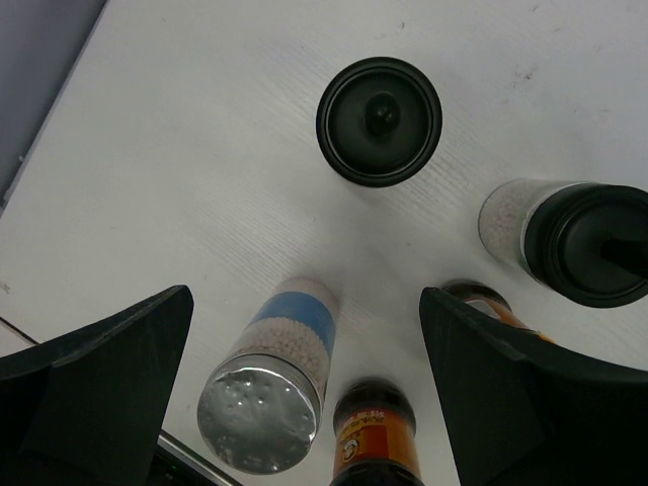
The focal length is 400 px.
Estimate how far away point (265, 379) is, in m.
0.177
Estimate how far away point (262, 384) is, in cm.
17.7
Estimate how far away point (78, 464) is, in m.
0.083
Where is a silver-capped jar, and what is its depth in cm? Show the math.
Pixel: (261, 399)
Opposite edges: (229, 354), (323, 396)
Size in pixels = √((323 − 229)² + (396 − 354)²) = 103 px
Real size ≈ 5.0 cm
Distance = focal length × real size ÷ size in pixels = 400 × 5.0 ÷ 103 = 19.4 cm
